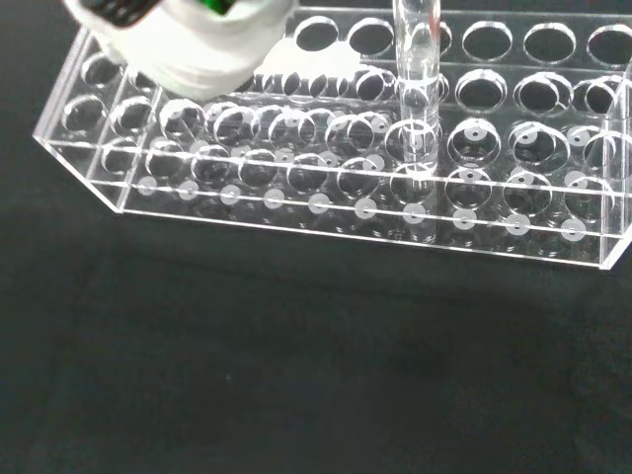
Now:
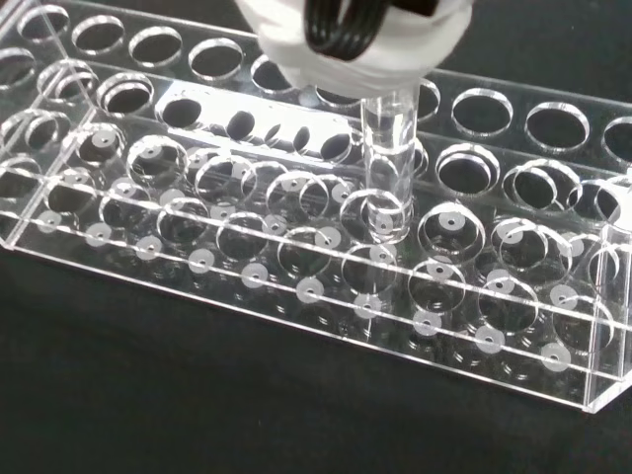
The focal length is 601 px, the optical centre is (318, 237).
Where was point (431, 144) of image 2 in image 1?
[450, 74]
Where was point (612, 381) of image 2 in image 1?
[617, 239]
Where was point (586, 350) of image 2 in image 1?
[597, 218]
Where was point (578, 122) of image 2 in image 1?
[566, 37]
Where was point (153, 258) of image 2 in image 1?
[236, 201]
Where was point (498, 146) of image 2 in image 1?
[503, 67]
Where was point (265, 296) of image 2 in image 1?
[328, 220]
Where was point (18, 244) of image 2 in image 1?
[125, 207]
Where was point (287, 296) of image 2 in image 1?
[348, 215]
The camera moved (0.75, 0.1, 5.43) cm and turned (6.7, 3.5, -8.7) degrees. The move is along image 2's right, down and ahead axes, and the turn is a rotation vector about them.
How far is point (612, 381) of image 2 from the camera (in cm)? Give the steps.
Same point in image 1: (617, 239)
Lens distortion: small
With the camera's turn undone = (617, 239) rotated by (-6.7, -3.5, 8.7) degrees = (567, 350)
Parallax in x = 567 - 612 = -45 px
Pixels from centre = 567 - 318 = 249 px
Depth = (focal length × move right - pixels from centre × move ahead) / parallax = (601 × 0.75 - 249 × 5.43) / (-45) = (450.75 - 1352.07) / (-45) = -901.32 / (-45) = 20.0 cm
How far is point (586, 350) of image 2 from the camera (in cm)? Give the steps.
Same point in image 1: (597, 218)
Lens distortion: small
With the camera's turn undone = (597, 218) rotated by (-6.7, -3.5, 8.7) degrees = (550, 327)
Parallax in x = 550 - 586 = -36 px
Pixels from centre = 550 - 318 = 232 px
Depth = (focal length × move right - pixels from centre × move ahead) / parallax = (601 × 0.75 - 232 × 5.43) / (-36) = (450.75 - 1259.76) / (-36) = -809.01 / (-36) = 22.5 cm
